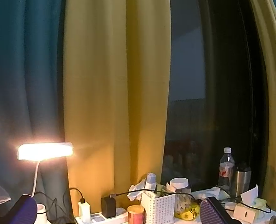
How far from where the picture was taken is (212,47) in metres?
1.20

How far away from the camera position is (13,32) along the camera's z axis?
16.51 inches

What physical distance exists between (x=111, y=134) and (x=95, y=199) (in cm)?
23.7

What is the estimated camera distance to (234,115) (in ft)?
3.67

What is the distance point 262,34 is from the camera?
82.4cm

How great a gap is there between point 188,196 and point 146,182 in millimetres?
161

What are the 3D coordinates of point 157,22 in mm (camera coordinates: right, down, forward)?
(70, -297, 595)

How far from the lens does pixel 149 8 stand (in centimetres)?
59.2

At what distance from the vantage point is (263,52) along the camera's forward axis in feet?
2.78

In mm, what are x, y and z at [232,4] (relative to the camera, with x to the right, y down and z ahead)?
(676, -783, 1104)

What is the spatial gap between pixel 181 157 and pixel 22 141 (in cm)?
84.3

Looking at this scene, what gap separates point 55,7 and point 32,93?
0.30m

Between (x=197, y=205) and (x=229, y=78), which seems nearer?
(x=197, y=205)

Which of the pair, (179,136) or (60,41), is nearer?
(60,41)

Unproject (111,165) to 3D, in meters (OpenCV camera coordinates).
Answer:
(-0.083, 0.171, 0.599)

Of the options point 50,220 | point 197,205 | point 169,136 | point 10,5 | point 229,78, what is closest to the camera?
point 10,5

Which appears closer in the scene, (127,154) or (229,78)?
(127,154)

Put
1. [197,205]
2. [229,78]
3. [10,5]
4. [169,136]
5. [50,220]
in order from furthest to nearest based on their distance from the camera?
[229,78]
[169,136]
[197,205]
[50,220]
[10,5]

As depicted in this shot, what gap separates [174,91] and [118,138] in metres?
0.55

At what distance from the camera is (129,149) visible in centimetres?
67.5

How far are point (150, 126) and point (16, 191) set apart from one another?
0.48 metres

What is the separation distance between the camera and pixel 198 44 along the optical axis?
1.20 meters

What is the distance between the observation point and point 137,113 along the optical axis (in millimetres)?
639
